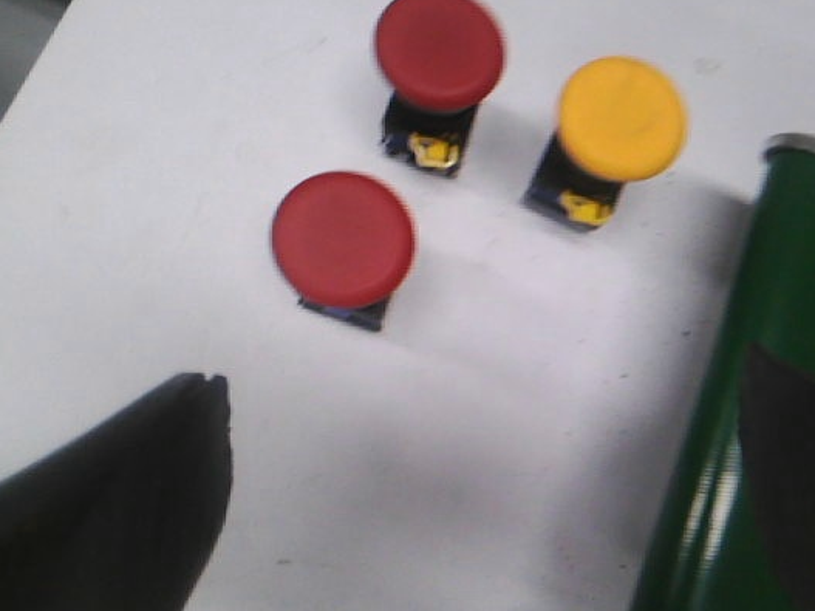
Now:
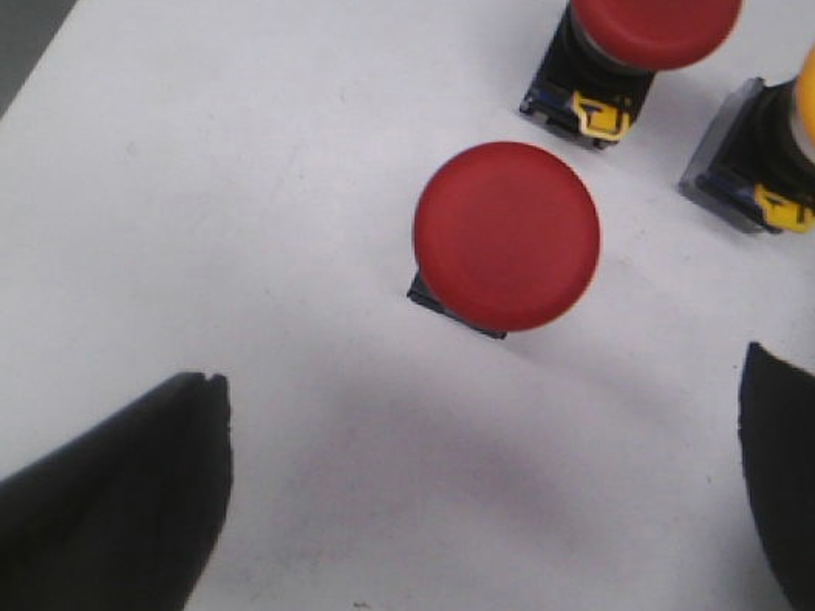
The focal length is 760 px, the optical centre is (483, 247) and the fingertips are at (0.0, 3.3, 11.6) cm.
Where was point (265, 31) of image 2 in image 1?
[170, 109]
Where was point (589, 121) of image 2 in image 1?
[427, 154]
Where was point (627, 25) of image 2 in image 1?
[422, 81]
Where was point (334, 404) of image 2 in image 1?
[251, 401]
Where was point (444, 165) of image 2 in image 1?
[289, 192]
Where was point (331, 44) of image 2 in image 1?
[225, 114]
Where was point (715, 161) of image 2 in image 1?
[535, 177]
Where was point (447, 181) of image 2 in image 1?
[292, 203]
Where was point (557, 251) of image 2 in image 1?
[379, 246]
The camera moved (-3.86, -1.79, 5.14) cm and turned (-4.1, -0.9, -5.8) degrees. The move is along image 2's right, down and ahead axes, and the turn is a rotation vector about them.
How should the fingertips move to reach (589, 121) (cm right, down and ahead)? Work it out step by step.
Match in image 1: (427, 154)
Lens distortion: small
Corrected for the turn = (427, 154) rotated by (4.1, 0.9, 5.8) degrees = (451, 94)
Parallax in x = 451 - 589 = -138 px
Pixels from centre = 451 - 483 = -32 px
Depth = (focal length * move right - pixels from centre * move ahead) / parallax = (760 * (-3.86) - (-32) * 5.14) / (-138) = (-2933.6 - (-164.48)) / (-138) = -2769.12 / (-138) = 20.1 cm
Right of the camera = (x - centre x) * depth / focal length = (589 - 483) * 20.1 / 760 = 2.8 cm
Down from the camera = (y - centre y) * depth / focal length = (121 - 247) * 20.1 / 760 = -3.3 cm
From the fingertips = (right, down, depth) - fingertips = (2.8, -3.3, 20.1) - (0.0, 3.3, 11.6) = (2.8, -6.6, 8.5) cm
Between the fingers? no
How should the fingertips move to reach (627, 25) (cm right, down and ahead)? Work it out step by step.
Match in image 1: (422, 81)
Lens distortion: small
Corrected for the turn = (422, 81) rotated by (4.1, 0.9, 5.8) degrees = (453, 18)
Parallax in x = 453 - 627 = -174 px
Pixels from centre = 453 - 483 = -30 px
Depth = (focal length * move right - pixels from centre * move ahead) / parallax = (760 * (-3.86) - (-30) * 5.14) / (-174) = (-2933.6 - (-154.2)) / (-174) = -2779.4 / (-174) = 16.0 cm
Right of the camera = (x - centre x) * depth / focal length = (627 - 483) * 16.0 / 760 = 3.0 cm
Down from the camera = (y - centre y) * depth / focal length = (25 - 247) * 16.0 / 760 = -4.7 cm
From the fingertips = (right, down, depth) - fingertips = (3.0, -4.7, 16.0) - (0.0, 3.3, 11.6) = (3.0, -8.0, 4.4) cm
Between the fingers? no
